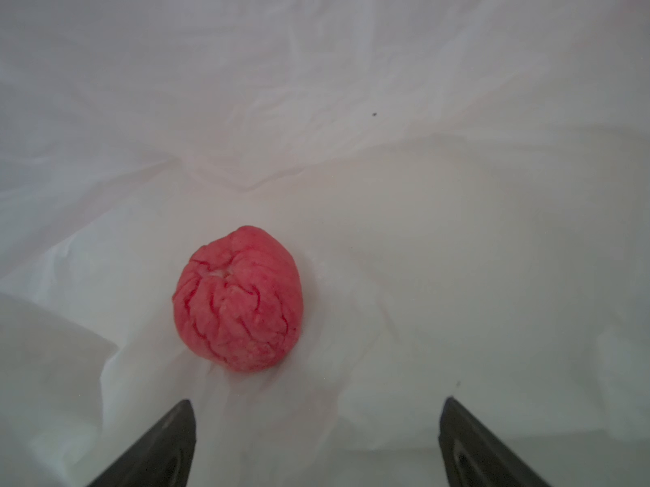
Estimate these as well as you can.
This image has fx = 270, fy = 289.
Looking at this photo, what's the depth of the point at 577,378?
Approx. 12.5 centimeters.
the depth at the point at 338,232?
Approx. 22.3 centimeters.
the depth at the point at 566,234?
Approx. 18.7 centimeters.
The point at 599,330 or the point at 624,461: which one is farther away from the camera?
The point at 599,330.
